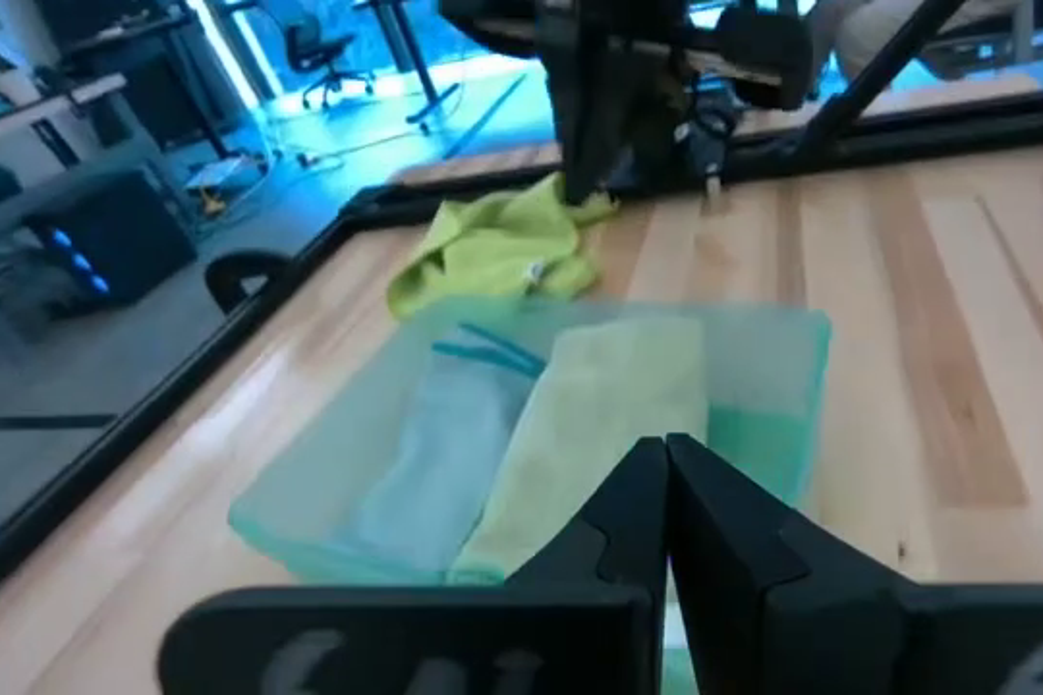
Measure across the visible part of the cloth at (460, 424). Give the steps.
True span ≈ 15.5 cm
Opposite edges: (388, 564), (504, 341)
Span in the image = √((504 − 388)² + (564 − 341)²) = 251 px
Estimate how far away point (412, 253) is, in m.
0.64
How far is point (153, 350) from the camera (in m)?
2.48
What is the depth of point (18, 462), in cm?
206.4
